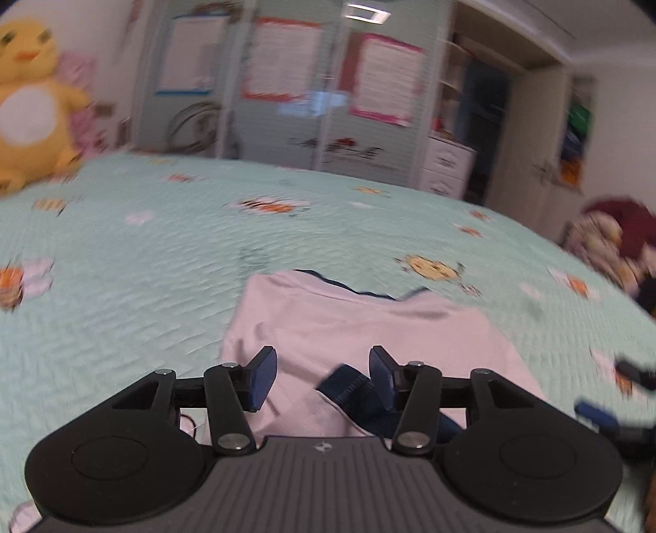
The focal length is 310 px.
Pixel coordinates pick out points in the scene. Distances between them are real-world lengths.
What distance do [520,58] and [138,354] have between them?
334.5cm

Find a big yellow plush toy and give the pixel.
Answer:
[29,103]

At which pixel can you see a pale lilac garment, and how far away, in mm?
(361, 328), 260 mm

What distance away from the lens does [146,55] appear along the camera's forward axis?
4.668 ft

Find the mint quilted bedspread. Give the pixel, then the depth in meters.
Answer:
[144, 267], 0.298 meters

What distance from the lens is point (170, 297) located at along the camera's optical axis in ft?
0.858

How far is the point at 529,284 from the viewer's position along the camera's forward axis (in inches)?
19.01

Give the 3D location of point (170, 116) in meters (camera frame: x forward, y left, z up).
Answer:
(1.677, 1.042, 1.099)

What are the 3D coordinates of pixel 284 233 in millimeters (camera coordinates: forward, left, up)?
(461, 60, 67)

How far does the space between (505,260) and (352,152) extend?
1562mm

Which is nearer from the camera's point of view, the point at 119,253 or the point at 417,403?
the point at 417,403

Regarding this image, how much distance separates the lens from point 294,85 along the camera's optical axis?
1.690 metres

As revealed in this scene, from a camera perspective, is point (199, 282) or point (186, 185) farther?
point (186, 185)

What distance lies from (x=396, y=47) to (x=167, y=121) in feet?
5.361

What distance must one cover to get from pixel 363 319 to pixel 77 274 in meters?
0.310

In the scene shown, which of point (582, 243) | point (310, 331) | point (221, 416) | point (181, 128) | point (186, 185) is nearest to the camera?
point (221, 416)

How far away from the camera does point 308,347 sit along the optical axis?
0.738 feet

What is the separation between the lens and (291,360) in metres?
0.209

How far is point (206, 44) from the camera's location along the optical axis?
146.5 cm

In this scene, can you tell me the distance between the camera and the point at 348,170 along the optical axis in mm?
1960
